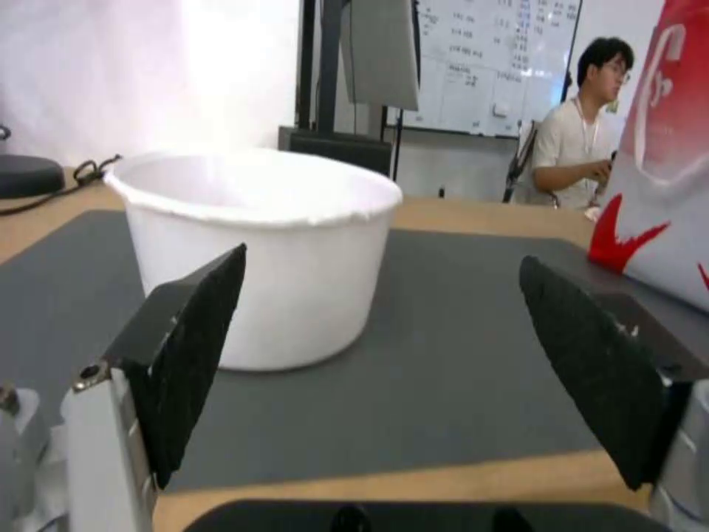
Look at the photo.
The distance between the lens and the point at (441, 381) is 0.29 m.
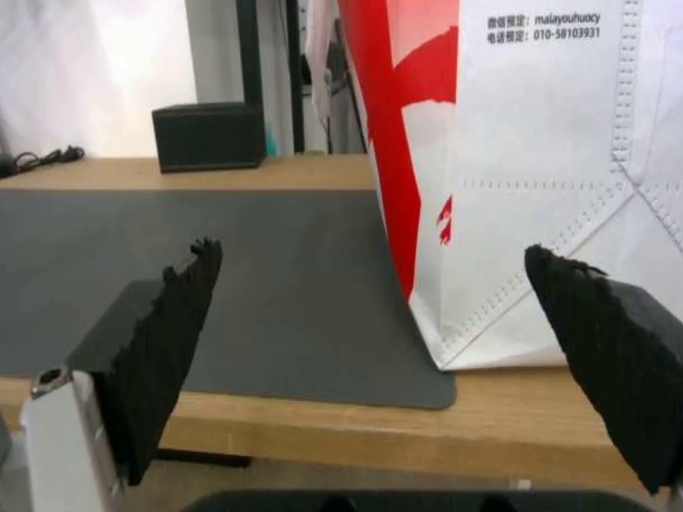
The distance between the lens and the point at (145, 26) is 0.85 m.
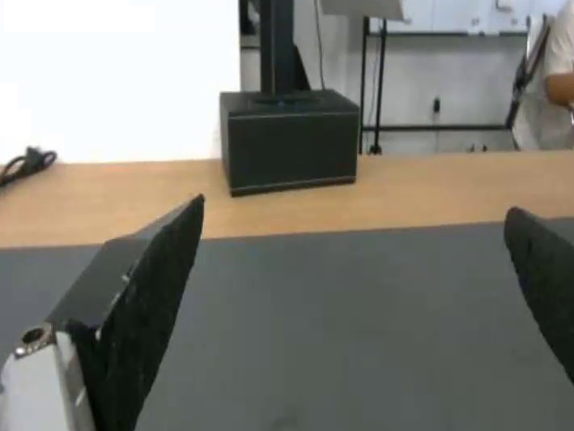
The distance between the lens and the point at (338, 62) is 2.90 m.
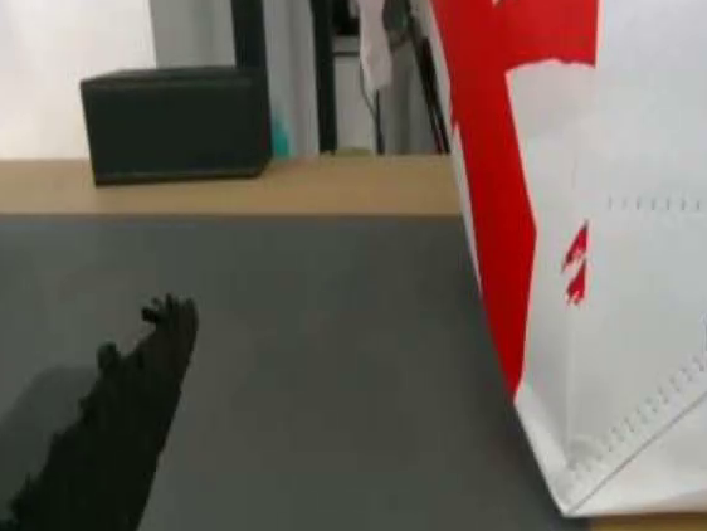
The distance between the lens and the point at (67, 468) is 0.09 m.
